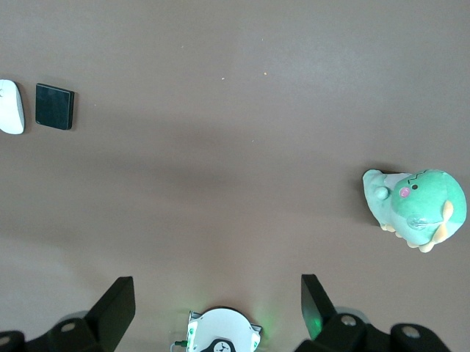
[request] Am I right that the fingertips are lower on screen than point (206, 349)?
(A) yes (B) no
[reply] B
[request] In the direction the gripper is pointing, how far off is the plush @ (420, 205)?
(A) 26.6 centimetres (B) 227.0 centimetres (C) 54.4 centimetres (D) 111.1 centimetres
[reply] A
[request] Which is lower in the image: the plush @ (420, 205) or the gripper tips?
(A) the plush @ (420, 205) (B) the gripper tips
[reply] B
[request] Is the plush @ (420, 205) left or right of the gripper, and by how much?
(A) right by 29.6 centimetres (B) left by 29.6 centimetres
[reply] A
